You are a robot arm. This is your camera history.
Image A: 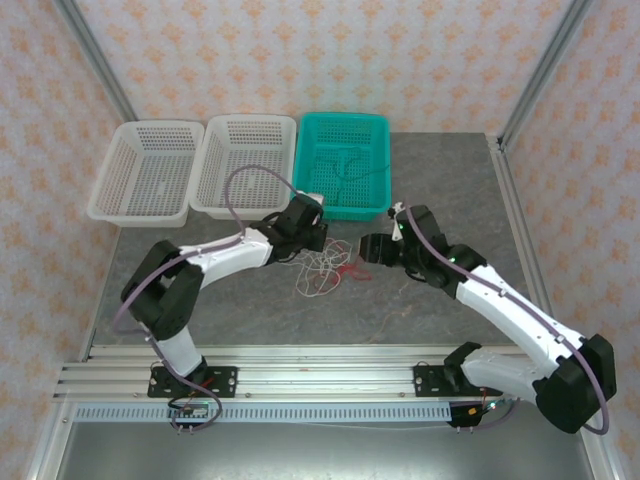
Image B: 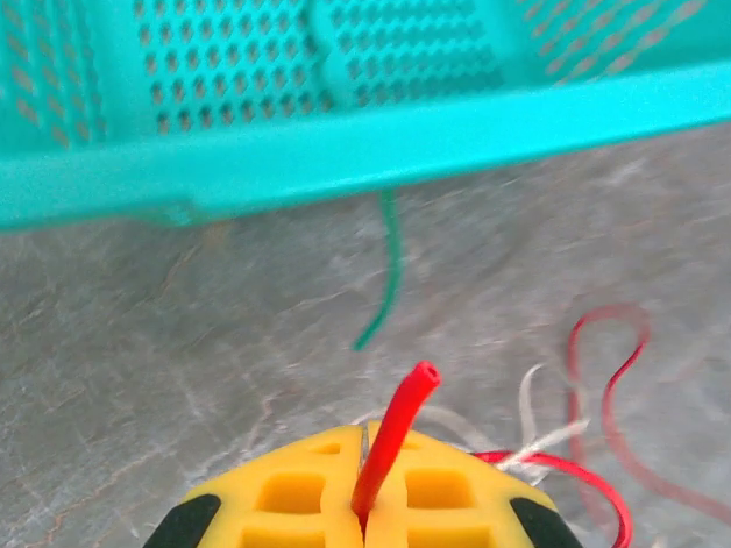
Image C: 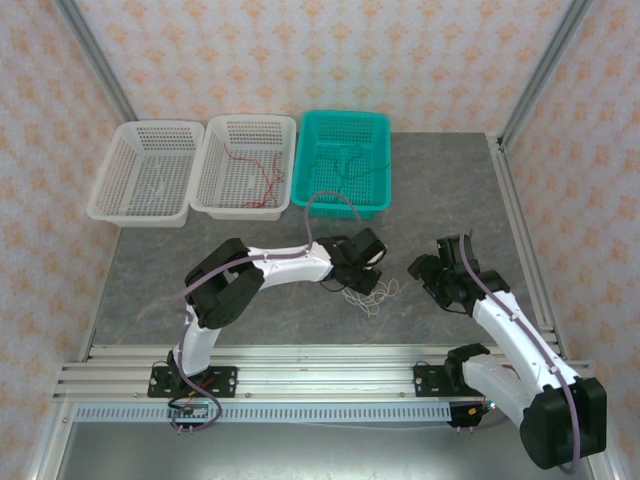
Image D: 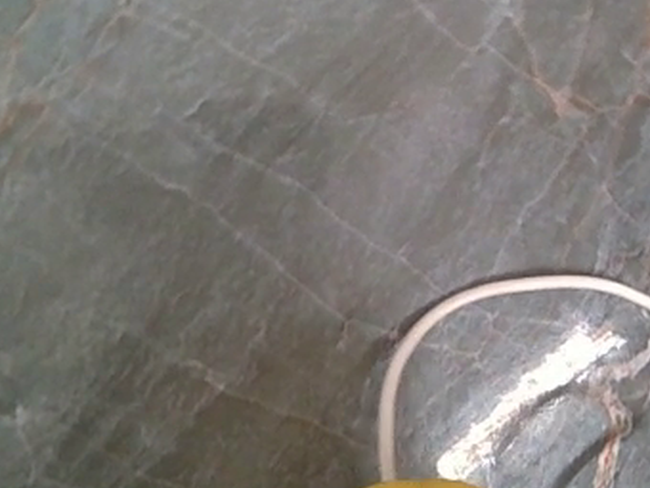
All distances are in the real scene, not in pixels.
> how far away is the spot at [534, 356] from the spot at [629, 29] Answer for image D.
Approximately 0.050 metres.
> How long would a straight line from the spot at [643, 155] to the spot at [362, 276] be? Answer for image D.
Around 0.046 metres, point to point.
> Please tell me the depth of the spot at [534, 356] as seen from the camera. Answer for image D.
Its depth is about 0.107 metres.
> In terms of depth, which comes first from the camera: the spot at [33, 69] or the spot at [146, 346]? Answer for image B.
Should be the spot at [33, 69].
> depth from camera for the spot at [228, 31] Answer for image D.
Estimated at 0.098 metres.
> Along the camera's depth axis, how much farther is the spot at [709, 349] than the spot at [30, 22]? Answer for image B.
Something like 0.079 metres.
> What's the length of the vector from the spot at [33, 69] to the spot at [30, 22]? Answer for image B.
I get 0.020 metres.
